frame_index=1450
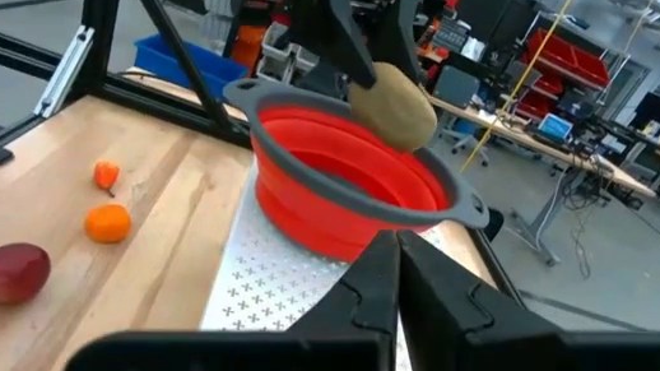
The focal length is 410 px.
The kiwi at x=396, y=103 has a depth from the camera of 0.282 metres.
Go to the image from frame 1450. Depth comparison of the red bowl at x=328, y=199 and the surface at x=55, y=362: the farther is the surface at x=55, y=362.
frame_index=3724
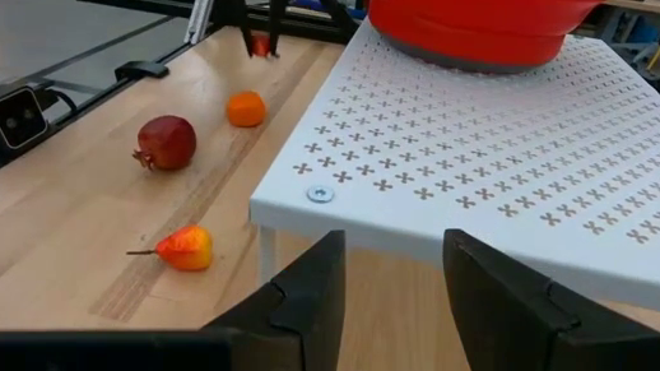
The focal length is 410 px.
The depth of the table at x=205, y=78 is 0.536 metres.
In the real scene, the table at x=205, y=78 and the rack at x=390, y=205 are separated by 0.453 metres, point to point.
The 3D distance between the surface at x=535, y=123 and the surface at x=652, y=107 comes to 0.094 metres.
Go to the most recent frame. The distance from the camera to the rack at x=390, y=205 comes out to 0.146 metres.
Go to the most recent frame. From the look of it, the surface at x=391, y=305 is 0.273 metres from the camera.
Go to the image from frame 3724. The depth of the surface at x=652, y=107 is 0.236 metres.
